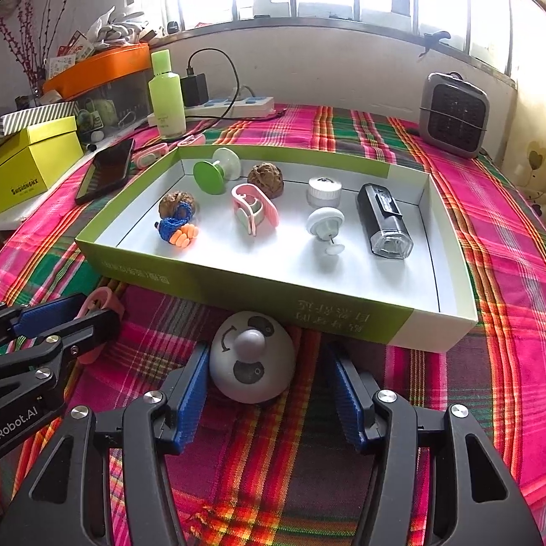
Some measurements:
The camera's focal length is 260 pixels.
Looking at the white round toy at pixel (x=253, y=360), how wide is it?
Answer: 1.5 inches
Which is the closer of the two, the grey heater or the white cap at pixel (x=323, y=192)?
Answer: the white cap
camera to the pink clip at pixel (x=101, y=294) distance pls
Answer: 5.4 inches
Checking: how far is the pink clip at pixel (x=101, y=294) from the white cap at pixel (x=323, y=192)?
Answer: 6.7 inches
Depth to the white round toy at pixel (x=253, y=360), please.
Answer: 4.1 inches
